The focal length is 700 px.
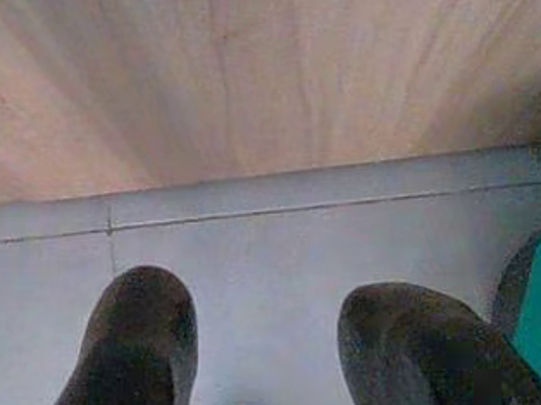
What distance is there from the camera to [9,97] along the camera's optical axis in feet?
1.292

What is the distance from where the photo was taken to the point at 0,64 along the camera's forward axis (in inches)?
13.72

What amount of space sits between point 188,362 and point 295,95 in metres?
0.371

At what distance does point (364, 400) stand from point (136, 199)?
0.597 m

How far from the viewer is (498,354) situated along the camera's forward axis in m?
0.074

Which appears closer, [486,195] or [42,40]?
[42,40]

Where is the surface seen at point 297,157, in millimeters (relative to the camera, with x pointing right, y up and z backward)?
(21, 38, -594)

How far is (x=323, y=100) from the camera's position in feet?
1.539

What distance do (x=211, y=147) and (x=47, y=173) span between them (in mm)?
139

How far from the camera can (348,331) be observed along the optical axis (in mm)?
103

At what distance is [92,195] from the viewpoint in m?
0.675

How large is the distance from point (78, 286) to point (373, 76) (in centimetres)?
36.9

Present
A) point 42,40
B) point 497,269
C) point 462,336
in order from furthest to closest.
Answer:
point 497,269 > point 42,40 > point 462,336

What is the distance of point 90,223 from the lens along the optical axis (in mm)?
670

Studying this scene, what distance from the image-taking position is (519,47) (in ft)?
1.378

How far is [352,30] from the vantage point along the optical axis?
0.368 meters

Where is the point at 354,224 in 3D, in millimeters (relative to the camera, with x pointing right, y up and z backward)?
(77, -21, -662)

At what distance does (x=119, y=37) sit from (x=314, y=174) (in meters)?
0.355

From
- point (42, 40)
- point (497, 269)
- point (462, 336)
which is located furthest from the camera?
point (497, 269)

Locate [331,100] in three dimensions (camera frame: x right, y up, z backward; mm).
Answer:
(39, 67, -471)

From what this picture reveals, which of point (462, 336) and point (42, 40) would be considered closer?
point (462, 336)

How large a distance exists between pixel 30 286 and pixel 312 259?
0.913 feet

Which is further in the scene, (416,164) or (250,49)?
(416,164)
